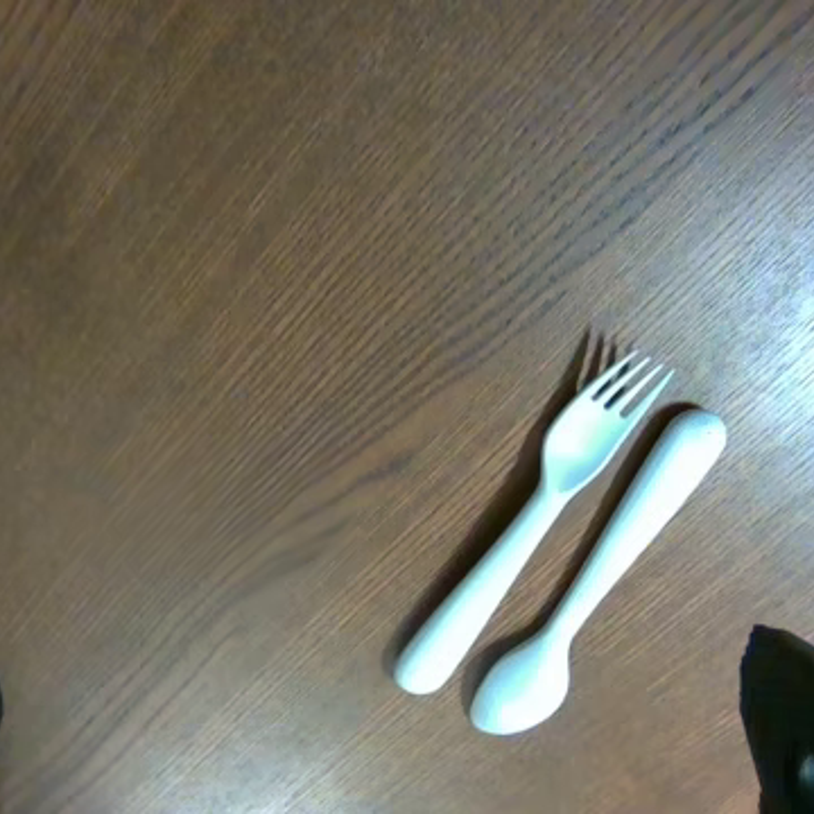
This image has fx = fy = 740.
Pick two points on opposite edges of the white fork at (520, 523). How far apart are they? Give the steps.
Real span ≈ 15.5 cm
Opposite edges: (401, 684), (643, 359)
Span in the image = √((643 - 401)² + (684 - 359)²) = 405 px
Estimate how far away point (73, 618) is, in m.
0.289
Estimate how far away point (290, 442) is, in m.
0.262
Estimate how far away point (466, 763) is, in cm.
31.6
